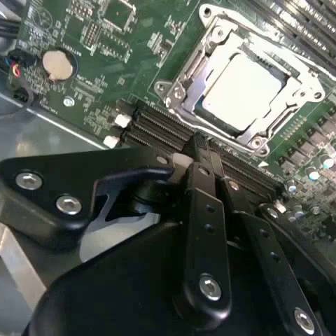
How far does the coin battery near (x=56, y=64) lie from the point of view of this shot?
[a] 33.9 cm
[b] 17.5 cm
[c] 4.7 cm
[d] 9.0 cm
[b]
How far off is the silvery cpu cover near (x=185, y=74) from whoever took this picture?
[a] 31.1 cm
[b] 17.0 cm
[b]
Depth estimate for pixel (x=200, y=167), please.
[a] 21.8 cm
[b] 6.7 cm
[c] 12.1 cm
[c]
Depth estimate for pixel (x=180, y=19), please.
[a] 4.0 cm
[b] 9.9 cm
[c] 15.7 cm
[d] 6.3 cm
[c]
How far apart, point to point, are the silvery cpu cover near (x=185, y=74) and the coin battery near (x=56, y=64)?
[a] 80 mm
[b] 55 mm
[a]
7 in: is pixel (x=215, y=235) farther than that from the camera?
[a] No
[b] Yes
[a]
